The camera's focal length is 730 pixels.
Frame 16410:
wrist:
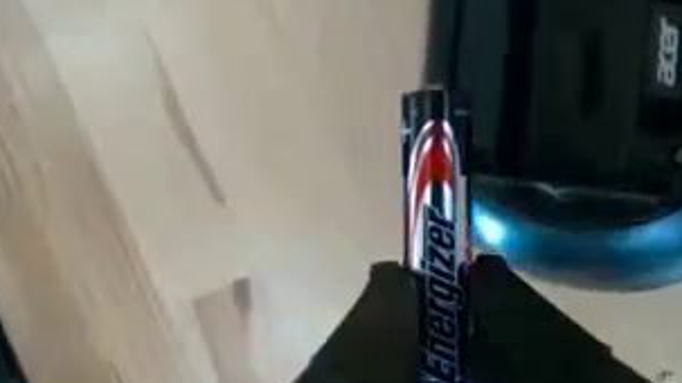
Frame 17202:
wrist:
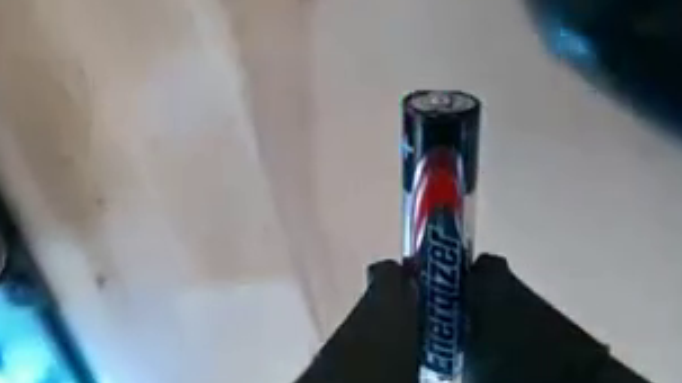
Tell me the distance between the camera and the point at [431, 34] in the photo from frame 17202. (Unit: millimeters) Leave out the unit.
129
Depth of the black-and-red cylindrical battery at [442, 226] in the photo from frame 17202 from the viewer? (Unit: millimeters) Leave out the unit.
96
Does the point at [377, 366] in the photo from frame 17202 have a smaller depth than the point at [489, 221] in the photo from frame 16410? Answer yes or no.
Yes
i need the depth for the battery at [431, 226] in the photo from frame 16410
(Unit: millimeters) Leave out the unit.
99
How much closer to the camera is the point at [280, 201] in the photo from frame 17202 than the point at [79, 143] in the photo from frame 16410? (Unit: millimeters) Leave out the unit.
73
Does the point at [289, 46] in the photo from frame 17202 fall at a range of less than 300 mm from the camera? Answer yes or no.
Yes
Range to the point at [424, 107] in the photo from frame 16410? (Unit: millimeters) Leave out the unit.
99
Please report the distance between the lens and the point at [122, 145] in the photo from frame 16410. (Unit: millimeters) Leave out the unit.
227
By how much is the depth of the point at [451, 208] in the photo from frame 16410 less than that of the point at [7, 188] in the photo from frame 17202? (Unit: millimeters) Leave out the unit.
118
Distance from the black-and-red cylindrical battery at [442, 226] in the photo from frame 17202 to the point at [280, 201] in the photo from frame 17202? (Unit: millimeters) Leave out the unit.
75
